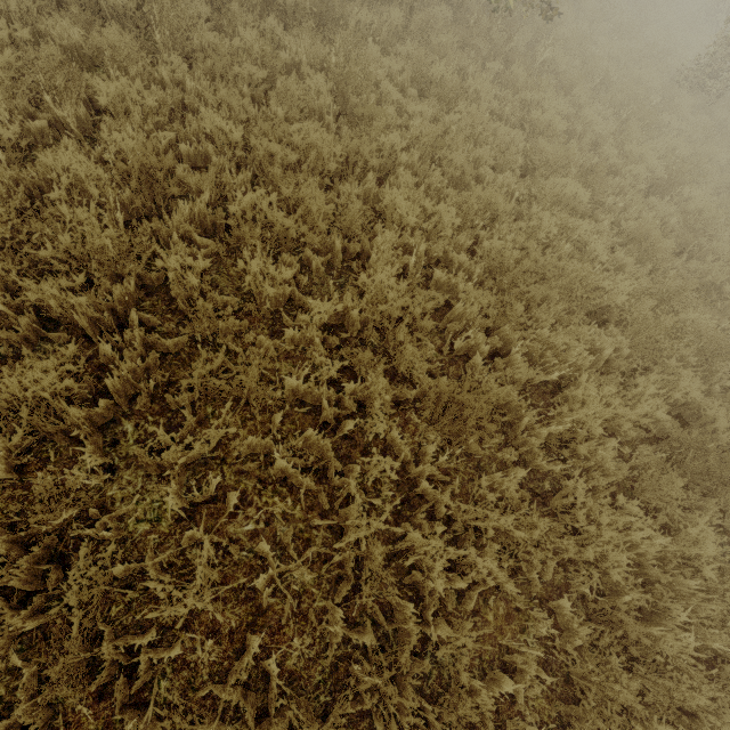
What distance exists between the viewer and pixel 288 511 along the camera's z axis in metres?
2.73

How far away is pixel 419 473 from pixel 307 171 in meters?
3.88

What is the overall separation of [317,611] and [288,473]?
99cm

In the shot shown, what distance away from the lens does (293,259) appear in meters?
3.84

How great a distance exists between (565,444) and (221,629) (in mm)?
3313

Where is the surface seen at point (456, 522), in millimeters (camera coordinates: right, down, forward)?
(790, 1359, 3141)

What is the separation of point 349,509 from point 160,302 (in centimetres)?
256

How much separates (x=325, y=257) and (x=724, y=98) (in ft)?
44.5

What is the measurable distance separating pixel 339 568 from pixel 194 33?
6.61 m

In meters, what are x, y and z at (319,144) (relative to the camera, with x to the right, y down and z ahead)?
(-0.53, -2.58, 4.27)

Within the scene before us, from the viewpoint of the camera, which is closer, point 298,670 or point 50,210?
point 298,670

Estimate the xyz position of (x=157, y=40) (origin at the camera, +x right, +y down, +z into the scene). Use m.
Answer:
(-2.72, -4.26, 4.79)

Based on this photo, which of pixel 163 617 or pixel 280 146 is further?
pixel 280 146

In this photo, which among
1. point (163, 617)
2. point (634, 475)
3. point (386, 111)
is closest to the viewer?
point (163, 617)

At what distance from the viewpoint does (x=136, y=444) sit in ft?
9.27

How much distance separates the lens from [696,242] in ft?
20.2

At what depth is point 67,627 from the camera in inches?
82.3

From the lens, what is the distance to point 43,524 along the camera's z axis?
2451 mm

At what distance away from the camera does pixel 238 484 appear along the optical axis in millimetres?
2887

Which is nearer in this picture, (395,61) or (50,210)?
(50,210)

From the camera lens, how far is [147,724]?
1.89 m

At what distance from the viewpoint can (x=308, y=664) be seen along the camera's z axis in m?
2.48

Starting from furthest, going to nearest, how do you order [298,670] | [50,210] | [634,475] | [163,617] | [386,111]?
[386,111]
[634,475]
[50,210]
[298,670]
[163,617]
